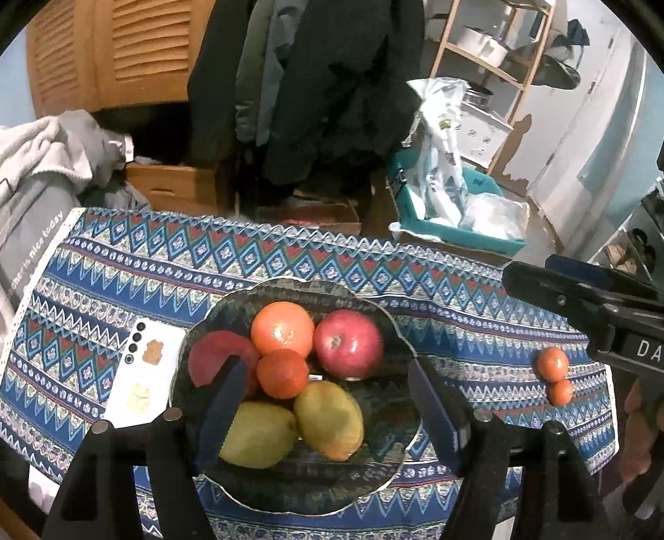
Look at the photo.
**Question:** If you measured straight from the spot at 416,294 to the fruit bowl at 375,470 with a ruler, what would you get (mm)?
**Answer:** roughly 225 mm

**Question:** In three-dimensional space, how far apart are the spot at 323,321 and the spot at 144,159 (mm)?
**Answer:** roughly 800 mm

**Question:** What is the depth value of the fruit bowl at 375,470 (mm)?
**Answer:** roughly 223 mm

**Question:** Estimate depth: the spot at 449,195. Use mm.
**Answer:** roughly 573 mm

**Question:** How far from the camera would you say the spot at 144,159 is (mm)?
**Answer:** roughly 657 mm

